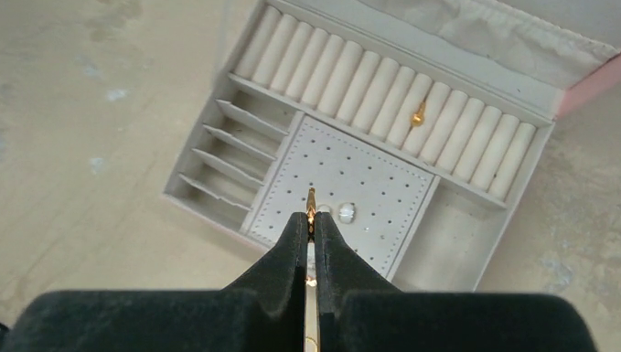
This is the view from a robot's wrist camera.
- Does point (91,78) lie farther from the camera than point (475,53)? Yes or no?
= Yes
- Which one is farther, camera-wise: point (320,68) or point (552,144)?
= point (552,144)
- What's the depth to point (11,262) (centimetres)?
= 38.5
- i need the depth for point (56,172)
[centimetres]
= 38.5
- Compute the norm of the vector from point (552,144) to point (105,193). [centimetres]
= 40.9
